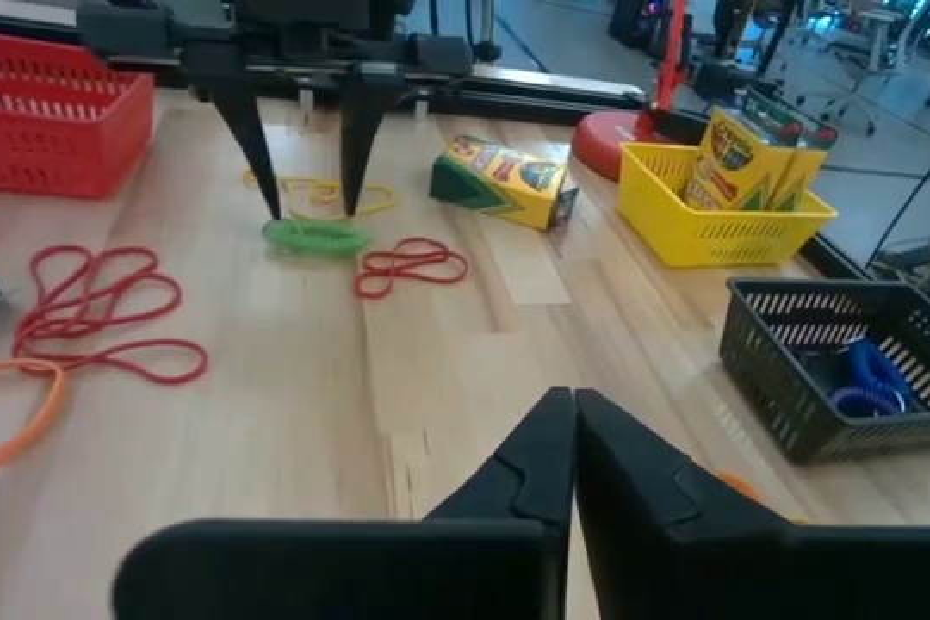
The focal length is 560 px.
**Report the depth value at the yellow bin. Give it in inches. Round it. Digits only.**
16

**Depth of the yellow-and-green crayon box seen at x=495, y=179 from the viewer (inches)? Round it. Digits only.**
17

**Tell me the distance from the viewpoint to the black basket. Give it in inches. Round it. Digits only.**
14

